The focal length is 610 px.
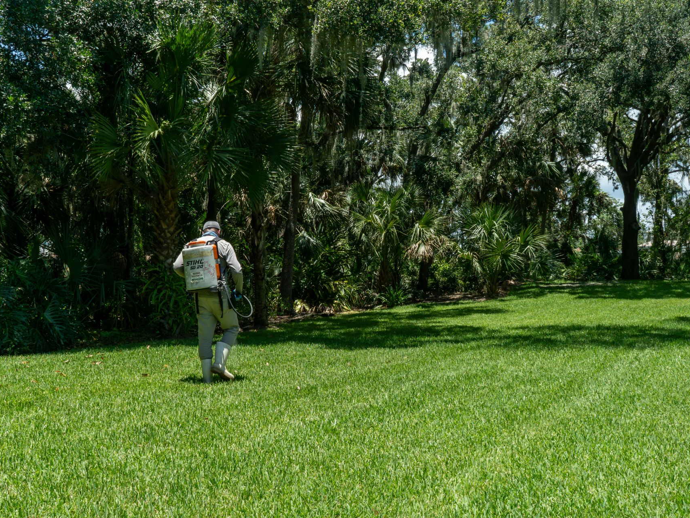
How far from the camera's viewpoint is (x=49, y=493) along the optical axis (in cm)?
334

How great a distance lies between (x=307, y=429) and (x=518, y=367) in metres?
3.77

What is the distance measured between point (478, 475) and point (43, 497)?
8.20 feet

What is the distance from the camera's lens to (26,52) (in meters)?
10.5

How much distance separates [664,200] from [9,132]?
113 feet

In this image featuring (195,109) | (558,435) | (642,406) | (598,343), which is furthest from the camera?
(195,109)

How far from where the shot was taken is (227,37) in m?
12.7

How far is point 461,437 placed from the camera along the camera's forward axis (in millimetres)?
4490

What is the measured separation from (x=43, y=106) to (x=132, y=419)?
7423mm

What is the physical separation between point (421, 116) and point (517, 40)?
12.9 ft

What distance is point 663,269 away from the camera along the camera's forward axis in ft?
94.2

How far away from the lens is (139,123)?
10727mm

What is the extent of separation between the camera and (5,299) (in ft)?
33.2

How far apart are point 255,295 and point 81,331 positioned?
403 cm

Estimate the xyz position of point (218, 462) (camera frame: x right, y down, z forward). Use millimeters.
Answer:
(-814, 1313, 3910)

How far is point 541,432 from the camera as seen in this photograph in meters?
4.65

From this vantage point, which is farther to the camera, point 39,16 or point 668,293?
point 668,293

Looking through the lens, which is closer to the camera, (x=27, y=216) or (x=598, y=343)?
(x=598, y=343)

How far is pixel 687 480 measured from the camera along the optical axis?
363 cm

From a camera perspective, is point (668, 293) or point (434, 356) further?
point (668, 293)

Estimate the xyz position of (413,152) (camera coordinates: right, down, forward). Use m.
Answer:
(2.51, -3.88, 22.27)

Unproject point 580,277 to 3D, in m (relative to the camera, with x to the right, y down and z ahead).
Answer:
(10.71, 0.84, 27.92)

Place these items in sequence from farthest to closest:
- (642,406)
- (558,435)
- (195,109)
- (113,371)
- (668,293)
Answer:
1. (668,293)
2. (195,109)
3. (113,371)
4. (642,406)
5. (558,435)
